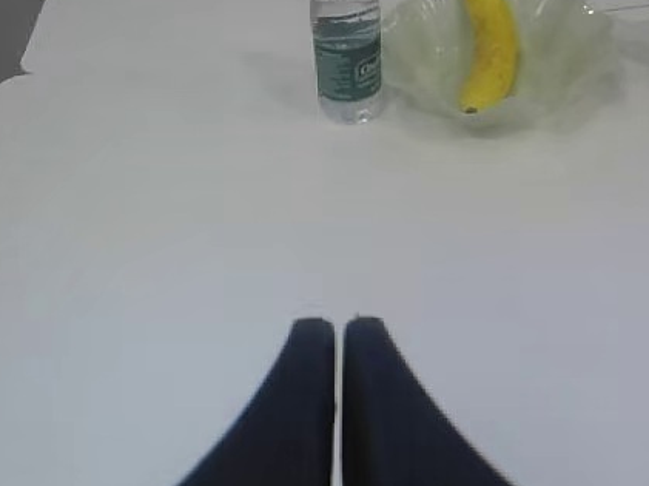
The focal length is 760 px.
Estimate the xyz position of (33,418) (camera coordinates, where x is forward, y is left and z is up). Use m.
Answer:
(0.505, 0.188, -0.112)

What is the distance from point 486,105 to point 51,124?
1.359 feet

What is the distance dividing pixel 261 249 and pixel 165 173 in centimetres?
13.4

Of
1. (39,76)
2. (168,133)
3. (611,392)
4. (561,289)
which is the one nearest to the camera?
(611,392)

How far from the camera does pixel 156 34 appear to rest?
0.837 meters

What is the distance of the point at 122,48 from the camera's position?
0.822m

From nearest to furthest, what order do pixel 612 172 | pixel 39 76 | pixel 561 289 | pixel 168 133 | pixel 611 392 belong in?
1. pixel 611 392
2. pixel 561 289
3. pixel 612 172
4. pixel 168 133
5. pixel 39 76

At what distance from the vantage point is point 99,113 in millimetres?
738

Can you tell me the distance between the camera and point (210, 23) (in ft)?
2.765

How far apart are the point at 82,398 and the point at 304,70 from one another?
1.303 feet

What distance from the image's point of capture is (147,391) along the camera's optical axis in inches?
20.08

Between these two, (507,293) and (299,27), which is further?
(299,27)

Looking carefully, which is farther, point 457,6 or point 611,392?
point 457,6

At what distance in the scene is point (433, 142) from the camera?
659mm

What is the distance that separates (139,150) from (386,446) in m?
0.642

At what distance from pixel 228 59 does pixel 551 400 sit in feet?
1.597

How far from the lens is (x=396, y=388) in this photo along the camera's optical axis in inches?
3.79

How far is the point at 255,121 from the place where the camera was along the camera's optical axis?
0.707 meters

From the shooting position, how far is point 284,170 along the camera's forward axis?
0.652 meters

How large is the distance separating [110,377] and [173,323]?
56 millimetres

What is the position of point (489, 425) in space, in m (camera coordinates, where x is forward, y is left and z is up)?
(0.471, -0.099, -0.109)

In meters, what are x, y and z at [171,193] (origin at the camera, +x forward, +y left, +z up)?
(0.645, 0.130, 0.042)

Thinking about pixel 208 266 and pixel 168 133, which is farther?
pixel 168 133
